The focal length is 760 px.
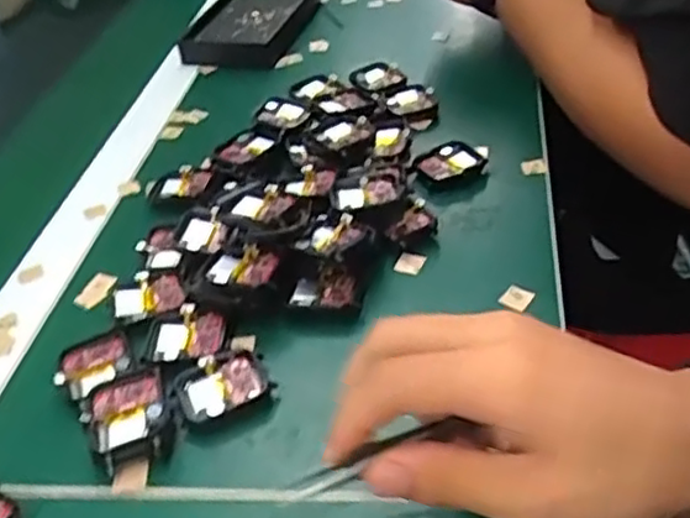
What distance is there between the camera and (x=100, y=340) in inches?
17.10

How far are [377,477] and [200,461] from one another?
0.406 ft

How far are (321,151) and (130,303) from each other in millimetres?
167

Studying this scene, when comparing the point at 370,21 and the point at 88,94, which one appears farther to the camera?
the point at 88,94

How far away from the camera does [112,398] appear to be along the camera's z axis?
38.7cm

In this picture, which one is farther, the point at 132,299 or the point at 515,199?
the point at 515,199

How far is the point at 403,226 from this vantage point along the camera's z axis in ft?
1.546

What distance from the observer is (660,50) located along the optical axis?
1.439ft

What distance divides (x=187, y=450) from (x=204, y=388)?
0.107ft

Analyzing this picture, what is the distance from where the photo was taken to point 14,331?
1.517 ft

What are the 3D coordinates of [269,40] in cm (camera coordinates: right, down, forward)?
(-6.6, -19.7, 69.2)

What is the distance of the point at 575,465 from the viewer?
0.847ft

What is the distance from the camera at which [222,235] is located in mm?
463

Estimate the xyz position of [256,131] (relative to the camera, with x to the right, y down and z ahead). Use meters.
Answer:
(-0.064, -0.093, 0.565)

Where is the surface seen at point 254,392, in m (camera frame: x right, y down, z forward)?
(-0.044, 0.066, 0.384)

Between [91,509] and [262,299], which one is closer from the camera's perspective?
[91,509]

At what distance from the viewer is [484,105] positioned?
60.7cm

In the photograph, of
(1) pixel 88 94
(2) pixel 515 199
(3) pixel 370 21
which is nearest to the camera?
(2) pixel 515 199

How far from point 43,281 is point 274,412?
0.193 m

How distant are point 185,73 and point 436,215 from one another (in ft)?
1.083

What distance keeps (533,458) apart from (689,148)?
0.284 metres

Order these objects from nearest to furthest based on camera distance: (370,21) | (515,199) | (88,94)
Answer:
(515,199)
(370,21)
(88,94)

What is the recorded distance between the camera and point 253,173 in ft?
1.773
